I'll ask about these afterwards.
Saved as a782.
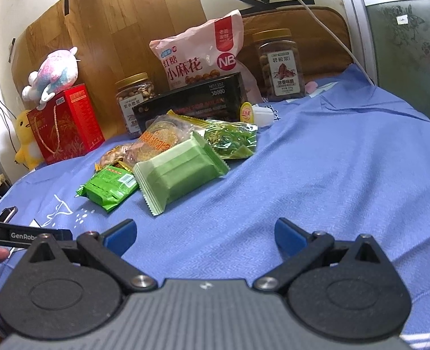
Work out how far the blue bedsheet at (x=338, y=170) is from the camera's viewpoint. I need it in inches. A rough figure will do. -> 7
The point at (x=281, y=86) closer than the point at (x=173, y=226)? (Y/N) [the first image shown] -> N.
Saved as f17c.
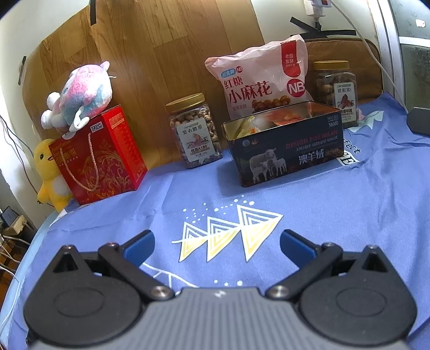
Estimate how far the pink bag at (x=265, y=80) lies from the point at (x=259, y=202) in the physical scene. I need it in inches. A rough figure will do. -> 11
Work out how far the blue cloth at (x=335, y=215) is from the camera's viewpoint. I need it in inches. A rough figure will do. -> 8
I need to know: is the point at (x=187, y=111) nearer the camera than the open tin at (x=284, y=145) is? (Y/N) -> N.
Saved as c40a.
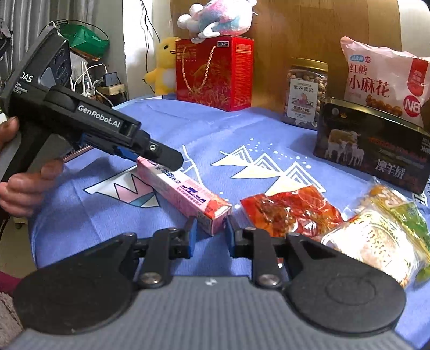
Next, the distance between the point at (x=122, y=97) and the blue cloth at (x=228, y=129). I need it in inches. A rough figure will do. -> 23
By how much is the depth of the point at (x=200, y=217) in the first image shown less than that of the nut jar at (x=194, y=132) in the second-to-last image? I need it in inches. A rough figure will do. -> 9
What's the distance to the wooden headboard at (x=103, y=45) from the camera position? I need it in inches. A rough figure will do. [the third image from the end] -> 18
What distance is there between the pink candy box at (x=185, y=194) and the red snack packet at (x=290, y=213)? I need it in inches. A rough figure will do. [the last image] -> 4
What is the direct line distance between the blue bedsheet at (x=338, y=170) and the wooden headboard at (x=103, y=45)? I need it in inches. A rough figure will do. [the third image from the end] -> 25
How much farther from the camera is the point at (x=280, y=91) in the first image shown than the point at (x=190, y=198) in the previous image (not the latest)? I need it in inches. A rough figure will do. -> 3
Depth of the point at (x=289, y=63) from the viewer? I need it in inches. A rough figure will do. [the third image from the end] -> 15
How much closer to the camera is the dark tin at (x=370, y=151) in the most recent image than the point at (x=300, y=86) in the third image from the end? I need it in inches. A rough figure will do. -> 8
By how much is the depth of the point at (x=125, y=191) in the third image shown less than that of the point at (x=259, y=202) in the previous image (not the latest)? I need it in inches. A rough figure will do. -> 3
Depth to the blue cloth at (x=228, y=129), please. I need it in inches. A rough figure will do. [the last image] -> 14
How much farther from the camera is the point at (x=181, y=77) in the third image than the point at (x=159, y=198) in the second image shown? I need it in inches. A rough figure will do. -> 7
